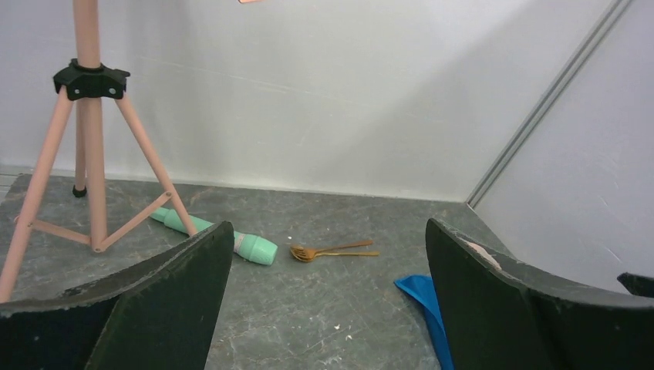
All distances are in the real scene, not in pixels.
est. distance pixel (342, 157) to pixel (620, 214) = 641 mm
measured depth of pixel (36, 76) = 535 mm
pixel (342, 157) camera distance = 825 mm
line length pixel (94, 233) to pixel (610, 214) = 1018 mm
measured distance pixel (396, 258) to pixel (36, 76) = 734 mm
